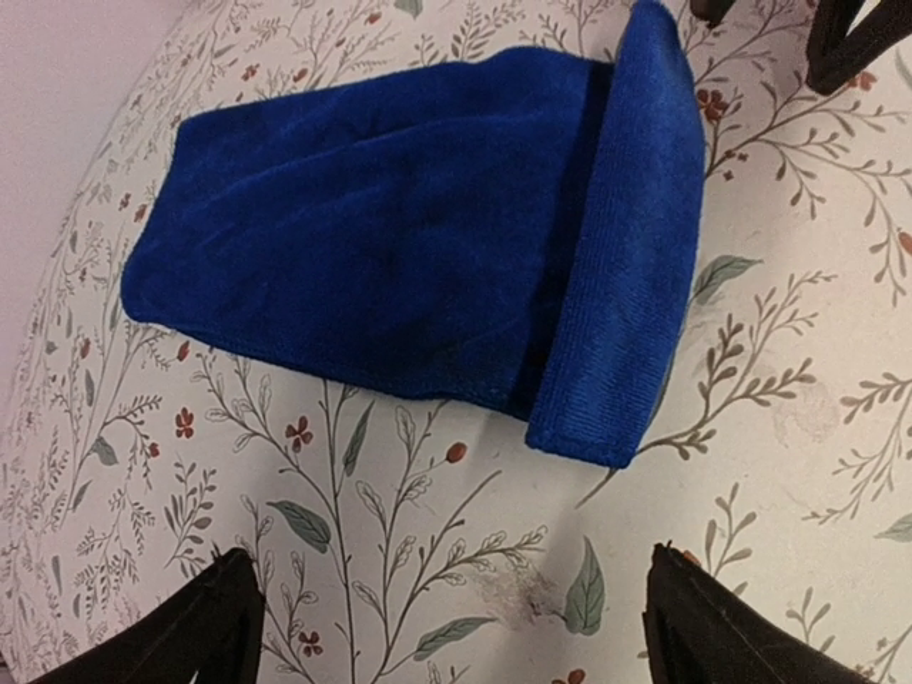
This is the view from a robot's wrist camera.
> How far apart are the fingertips and the layered blue cloth at (458, 231)?
a: 7 cm
b: 4 cm
c: 12 cm
c
